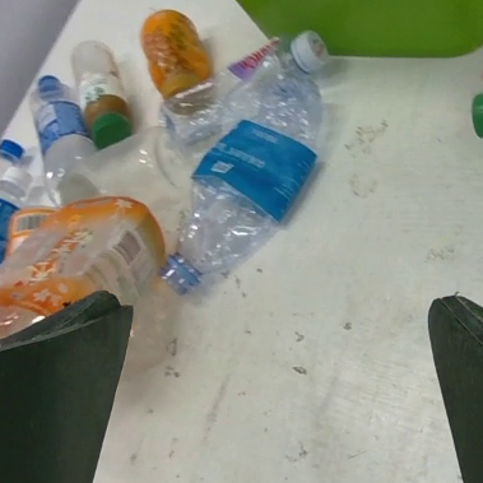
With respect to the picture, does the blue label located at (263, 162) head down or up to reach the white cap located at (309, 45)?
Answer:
up
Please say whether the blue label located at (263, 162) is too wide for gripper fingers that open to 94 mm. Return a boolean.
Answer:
False
